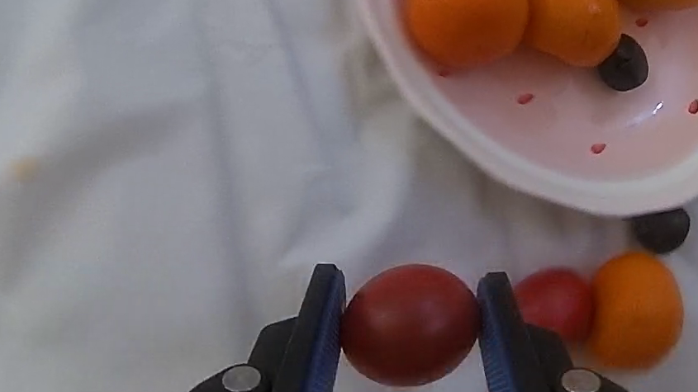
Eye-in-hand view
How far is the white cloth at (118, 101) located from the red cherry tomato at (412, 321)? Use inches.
5.0 inches
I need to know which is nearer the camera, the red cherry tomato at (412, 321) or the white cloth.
The red cherry tomato
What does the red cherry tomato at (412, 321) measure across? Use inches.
1.1 inches
